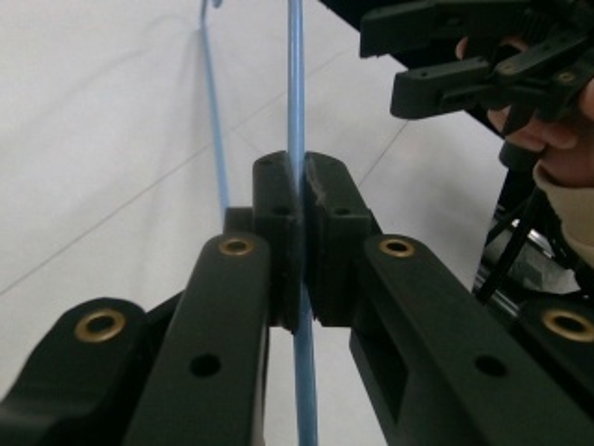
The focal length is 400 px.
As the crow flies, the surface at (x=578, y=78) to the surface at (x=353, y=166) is 15 centimetres.
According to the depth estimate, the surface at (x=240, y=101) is 30 centimetres from the camera.
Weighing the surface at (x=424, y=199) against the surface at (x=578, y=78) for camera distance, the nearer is the surface at (x=578, y=78).
